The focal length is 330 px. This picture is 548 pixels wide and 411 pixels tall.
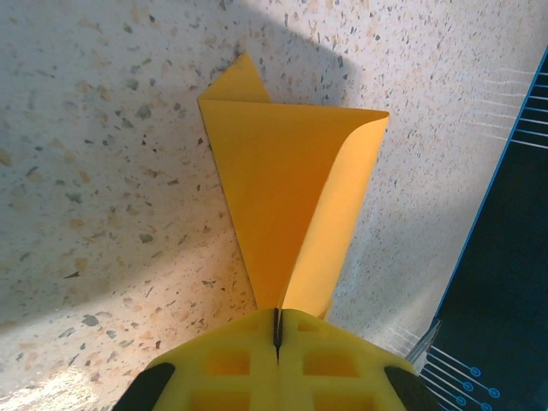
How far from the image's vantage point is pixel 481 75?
0.28m

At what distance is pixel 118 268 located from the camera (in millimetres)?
92

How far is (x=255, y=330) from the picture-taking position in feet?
0.25

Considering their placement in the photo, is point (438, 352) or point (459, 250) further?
point (438, 352)

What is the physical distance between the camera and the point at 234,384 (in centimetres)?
5.8

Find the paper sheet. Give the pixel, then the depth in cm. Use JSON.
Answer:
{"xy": [274, 188], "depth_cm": 10.3}

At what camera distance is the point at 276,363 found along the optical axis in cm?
6.3

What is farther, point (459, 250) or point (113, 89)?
point (459, 250)

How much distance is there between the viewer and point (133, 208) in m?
0.09

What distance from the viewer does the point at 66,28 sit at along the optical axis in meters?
0.06

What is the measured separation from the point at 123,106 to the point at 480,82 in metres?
0.31

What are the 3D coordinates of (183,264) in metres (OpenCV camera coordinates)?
(-0.029, 0.019, 0.109)

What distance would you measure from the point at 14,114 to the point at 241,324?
6.4 centimetres

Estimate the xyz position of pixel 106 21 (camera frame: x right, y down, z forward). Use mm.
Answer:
(-35, -38, 69)

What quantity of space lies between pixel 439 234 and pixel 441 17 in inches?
10.09

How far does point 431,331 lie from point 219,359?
683 millimetres

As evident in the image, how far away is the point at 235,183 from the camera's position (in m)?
0.11

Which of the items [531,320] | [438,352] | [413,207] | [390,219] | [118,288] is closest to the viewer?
[118,288]
